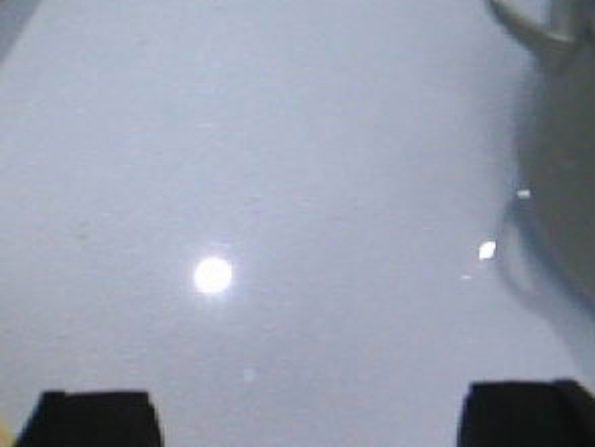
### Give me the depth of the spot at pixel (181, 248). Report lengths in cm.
49.4

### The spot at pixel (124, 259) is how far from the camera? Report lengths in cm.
49.1

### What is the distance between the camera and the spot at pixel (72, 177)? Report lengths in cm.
51.5

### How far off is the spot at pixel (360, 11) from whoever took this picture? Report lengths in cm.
57.1

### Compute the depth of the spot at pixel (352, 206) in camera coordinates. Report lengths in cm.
50.6

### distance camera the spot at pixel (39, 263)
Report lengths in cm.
49.0

